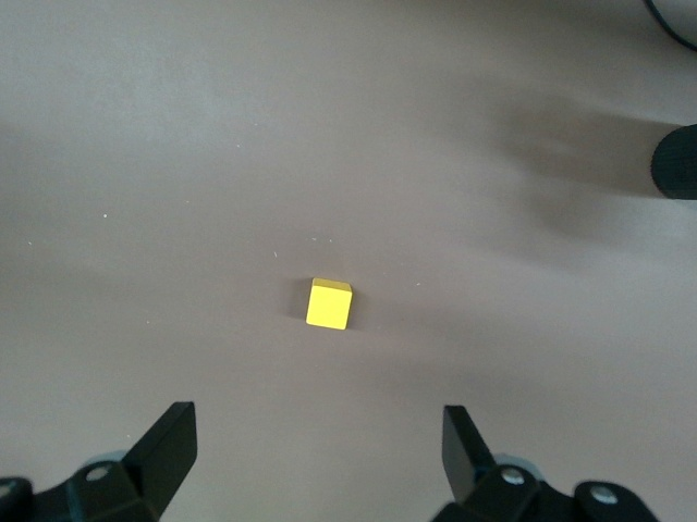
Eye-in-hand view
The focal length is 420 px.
**Question:** Tell me the distance from the camera to the surface at column 546, row 23.
**Answer:** 52.0 cm

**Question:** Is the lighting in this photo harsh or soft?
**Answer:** The lighting is fairly soft and dim, leaving blurry-edged shadows on the surface.

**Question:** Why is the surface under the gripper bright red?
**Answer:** The surface isn't red; it's a plain grayish color.

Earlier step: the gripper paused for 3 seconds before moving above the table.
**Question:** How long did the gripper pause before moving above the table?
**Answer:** It paused for 3 seconds.

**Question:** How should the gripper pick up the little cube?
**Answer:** Center the open jaws over the cube, line them up with two opposite sides, and close gently.

